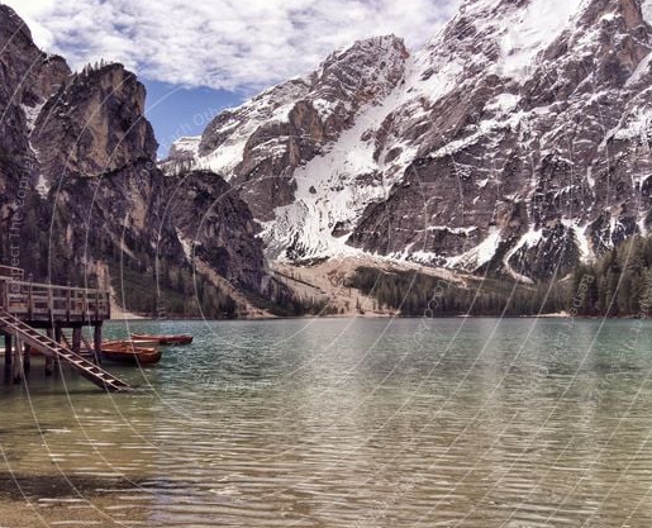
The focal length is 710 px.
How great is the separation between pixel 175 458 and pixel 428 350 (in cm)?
5791

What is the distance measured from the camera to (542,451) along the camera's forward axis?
20107 mm

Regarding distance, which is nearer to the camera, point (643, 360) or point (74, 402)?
point (74, 402)

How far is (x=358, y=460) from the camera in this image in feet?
59.8

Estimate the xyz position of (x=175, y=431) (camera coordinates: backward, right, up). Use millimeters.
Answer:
(-21757, -4746, -5274)

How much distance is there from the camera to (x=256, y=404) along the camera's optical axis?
1155 inches

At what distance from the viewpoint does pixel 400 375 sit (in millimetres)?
44661

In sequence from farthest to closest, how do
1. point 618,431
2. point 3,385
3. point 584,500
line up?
point 3,385, point 618,431, point 584,500

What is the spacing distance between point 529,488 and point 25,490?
10.6 meters

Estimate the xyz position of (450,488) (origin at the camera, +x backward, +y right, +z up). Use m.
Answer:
(-15.34, 2.67, -4.86)

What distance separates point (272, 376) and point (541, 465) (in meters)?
26.8

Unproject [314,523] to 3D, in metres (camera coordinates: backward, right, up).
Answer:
(-12.10, -0.20, -4.51)

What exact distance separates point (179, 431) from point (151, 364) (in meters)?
25.1

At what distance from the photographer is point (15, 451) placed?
1768 centimetres

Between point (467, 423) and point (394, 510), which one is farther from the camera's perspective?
point (467, 423)

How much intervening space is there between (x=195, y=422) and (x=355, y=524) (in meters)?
12.6

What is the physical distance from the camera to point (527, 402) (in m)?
31.7

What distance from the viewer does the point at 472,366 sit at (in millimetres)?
51864

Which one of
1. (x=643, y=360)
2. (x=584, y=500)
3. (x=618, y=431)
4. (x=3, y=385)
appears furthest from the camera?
(x=643, y=360)

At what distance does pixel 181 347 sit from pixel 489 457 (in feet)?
196

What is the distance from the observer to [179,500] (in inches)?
518

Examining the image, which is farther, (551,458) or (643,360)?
(643,360)

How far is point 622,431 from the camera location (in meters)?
23.7
